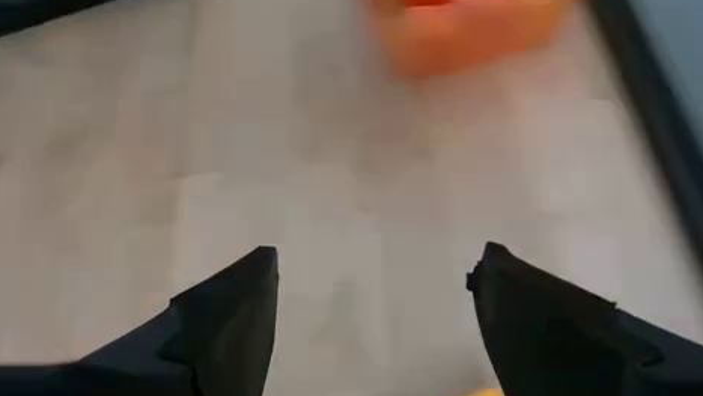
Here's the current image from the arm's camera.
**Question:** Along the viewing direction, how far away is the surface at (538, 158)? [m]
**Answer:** 0.291

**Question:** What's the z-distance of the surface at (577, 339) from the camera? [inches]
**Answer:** 2.8

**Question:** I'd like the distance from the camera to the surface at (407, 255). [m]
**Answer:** 0.290

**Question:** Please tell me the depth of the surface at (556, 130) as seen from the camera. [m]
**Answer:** 0.295

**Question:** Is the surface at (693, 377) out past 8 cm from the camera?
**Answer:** No.

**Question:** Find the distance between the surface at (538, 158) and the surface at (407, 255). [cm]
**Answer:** 9.6

